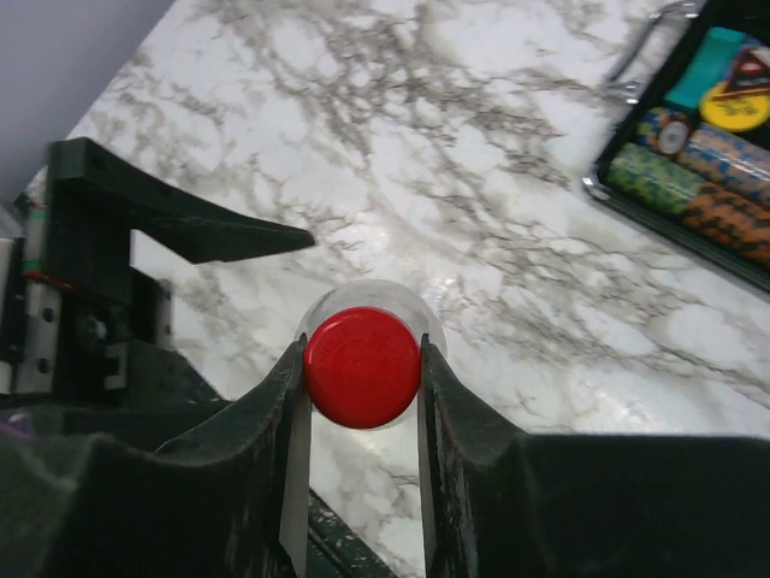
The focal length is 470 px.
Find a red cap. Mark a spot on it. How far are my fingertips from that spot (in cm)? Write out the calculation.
Where the fingertips would meet: at (368, 354), depth ≈ 14.9 cm
Red cap: at (362, 354), depth ≈ 12.5 cm
Forward = object depth − fingertip depth = 12.5 − 14.9 = -2.4 cm
Right of the fingertips ≈ -0.1 cm
Down from the fingertips ≈ -0.3 cm
Straight-line distance = √(forward² + right² + down²) = √((-2.4)² + (-0.1)² + (-0.3)²) = 2.4 cm
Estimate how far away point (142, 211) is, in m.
0.217
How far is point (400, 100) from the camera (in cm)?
50.7
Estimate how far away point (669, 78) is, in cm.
41.2
